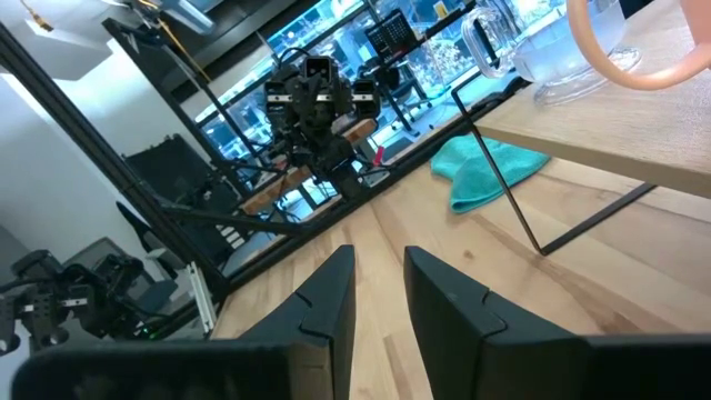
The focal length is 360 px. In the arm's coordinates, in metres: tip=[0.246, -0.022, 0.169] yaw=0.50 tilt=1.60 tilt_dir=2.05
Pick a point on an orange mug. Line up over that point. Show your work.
Orange mug: pixel (694, 62)
Going straight down, the gripper lands: below the image
Error right in the image ≈ 0.127 m
Error up in the image ≈ 0.042 m
Image right, in the arm's axes = (cos(yaw), sin(yaw)) = (cos(0.50), sin(0.50)) = (0.878, 0.479)
Image up, in the arm's axes = (-sin(yaw), cos(yaw)) = (-0.479, 0.878)
Move = error right × image right + error up × image up = 0.127 × (0.878, 0.479) + 0.042 × (-0.479, 0.878) = (0.091, 0.098) m
New position = tip + move = (0.246, -0.022) + (0.091, 0.098) = (0.337, 0.076) m
Distance to move = √(0.091² + 0.098²) = 0.134 m
Lined up before the move (within 0.02 m)? 0.134 ≥ 0.02, so no
